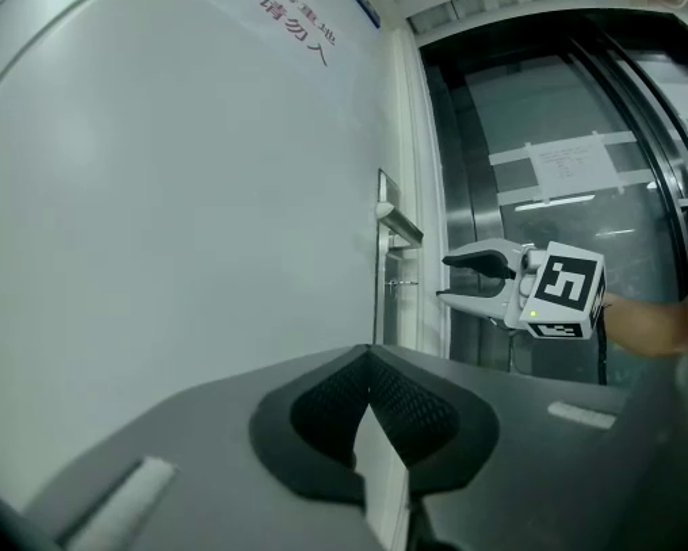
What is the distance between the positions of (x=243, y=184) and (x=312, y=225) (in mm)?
80

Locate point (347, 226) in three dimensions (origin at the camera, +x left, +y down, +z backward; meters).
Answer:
(-0.004, -0.062, -0.255)

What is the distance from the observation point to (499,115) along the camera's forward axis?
0.566m

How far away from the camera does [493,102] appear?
0.577 meters

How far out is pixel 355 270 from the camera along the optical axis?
0.265m

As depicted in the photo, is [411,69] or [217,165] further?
[411,69]

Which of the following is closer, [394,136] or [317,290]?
[317,290]

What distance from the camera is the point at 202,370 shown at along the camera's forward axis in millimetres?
130

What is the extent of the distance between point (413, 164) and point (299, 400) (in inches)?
17.59

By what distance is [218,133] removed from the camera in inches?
5.08

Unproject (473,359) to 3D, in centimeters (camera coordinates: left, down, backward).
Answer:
(-36.0, 25.3, -50.6)

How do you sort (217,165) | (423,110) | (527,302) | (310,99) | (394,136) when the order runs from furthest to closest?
(423,110) → (394,136) → (310,99) → (527,302) → (217,165)

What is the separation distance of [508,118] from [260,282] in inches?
42.20

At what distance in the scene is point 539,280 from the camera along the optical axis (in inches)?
6.00

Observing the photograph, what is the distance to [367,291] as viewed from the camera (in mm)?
284

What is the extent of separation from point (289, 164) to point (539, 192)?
0.813 metres

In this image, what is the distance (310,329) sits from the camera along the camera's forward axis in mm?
209

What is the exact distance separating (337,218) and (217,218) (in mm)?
138

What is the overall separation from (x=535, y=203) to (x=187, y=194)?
2.875ft

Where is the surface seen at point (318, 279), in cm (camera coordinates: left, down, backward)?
(2.7, 0.4, -21.8)

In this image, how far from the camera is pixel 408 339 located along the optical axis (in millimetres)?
342

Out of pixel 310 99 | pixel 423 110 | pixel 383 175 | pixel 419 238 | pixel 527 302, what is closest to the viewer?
pixel 527 302
